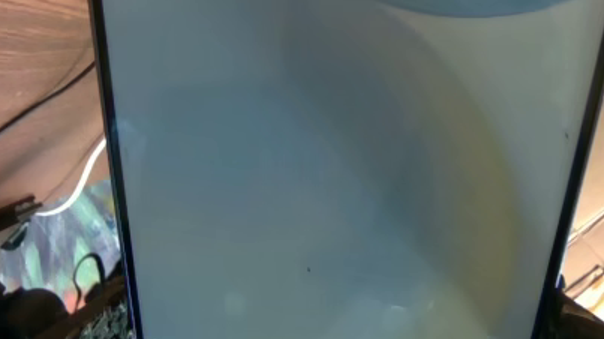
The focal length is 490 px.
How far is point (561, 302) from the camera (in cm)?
8.1
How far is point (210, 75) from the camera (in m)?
0.07
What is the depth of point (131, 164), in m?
0.08
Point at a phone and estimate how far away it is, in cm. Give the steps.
Location: (354, 17)
Endpoints: (107, 137), (591, 137)
Apparent size = 591 - 107 = 484 px
Physical size ≈ 7.4 cm
Depth = focal length × physical size / apparent size = 490 × 7.4 / 484 = 7.5 cm
